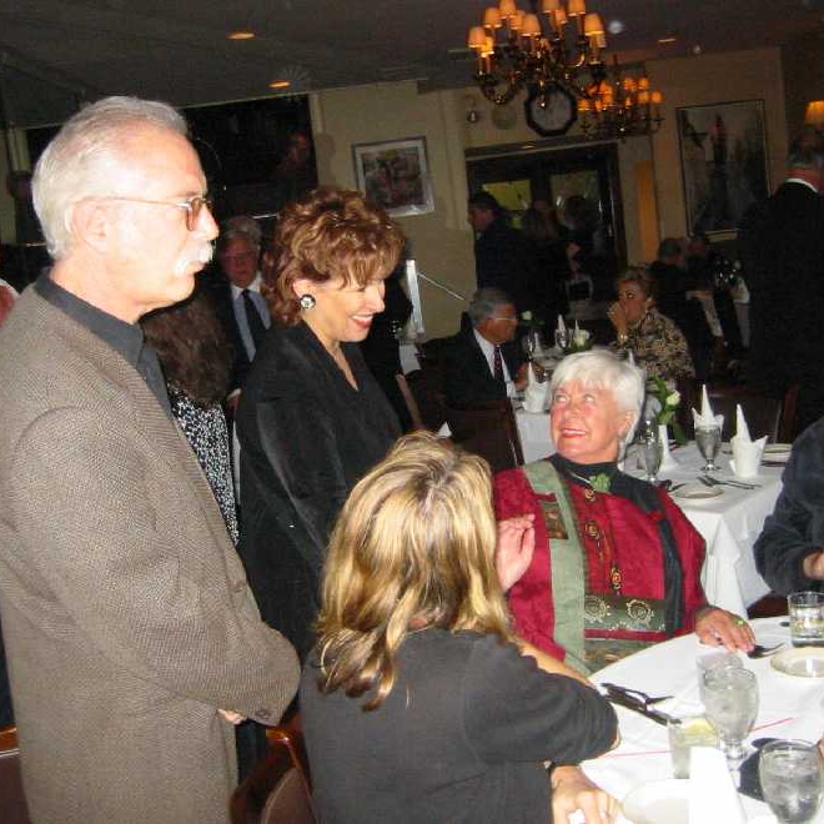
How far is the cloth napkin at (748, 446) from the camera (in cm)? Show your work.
Opposite edges: (737, 404), (752, 479)
Real size ≈ 26.6 cm
Apparent size = sqrt((752 - 737)^2 + (479 - 404)^2) = 76 px
Focal length ≈ 1020 px
Depth = focal length * real size / apparent size = 1020 * 26.6 / 76 = 357.0 cm
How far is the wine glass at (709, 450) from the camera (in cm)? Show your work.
Opposite edges: (707, 426), (710, 470)
Real size ≈ 15.9 cm
Apparent size = sqrt((710 - 707)^2 + (470 - 426)^2) = 44 px
Depth = focal length * real size / apparent size = 1020 * 15.9 / 44 = 368.6 cm
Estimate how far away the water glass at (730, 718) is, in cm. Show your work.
Opposite edges: (726, 667), (738, 768)
Real size ≈ 15.6 cm
Apparent size = sqrt((738 - 726)^2 + (768 - 667)^2) = 102 px
Depth = focal length * real size / apparent size = 1020 * 15.6 / 102 = 156.0 cm
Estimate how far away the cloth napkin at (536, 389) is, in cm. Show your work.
Opposite edges: (538, 367), (535, 413)
Real size ≈ 25.6 cm
Apparent size = sqrt((538 - 535)^2 + (413 - 367)^2) = 46 px
Depth = focal length * real size / apparent size = 1020 * 25.6 / 46 = 567.7 cm
